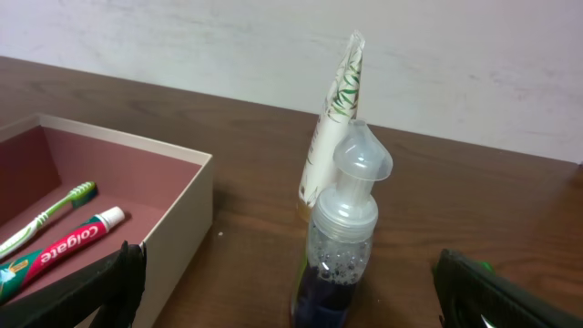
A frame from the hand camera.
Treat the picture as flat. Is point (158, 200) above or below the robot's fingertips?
above
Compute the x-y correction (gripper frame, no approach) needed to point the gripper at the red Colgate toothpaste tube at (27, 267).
21.0cm left / 10.2cm down
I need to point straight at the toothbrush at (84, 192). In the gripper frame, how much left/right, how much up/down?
21.5cm left / 8.4cm down
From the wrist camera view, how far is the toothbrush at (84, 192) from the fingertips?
30.0cm
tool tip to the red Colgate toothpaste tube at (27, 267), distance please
25.6cm
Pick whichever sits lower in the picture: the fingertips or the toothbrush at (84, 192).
the fingertips
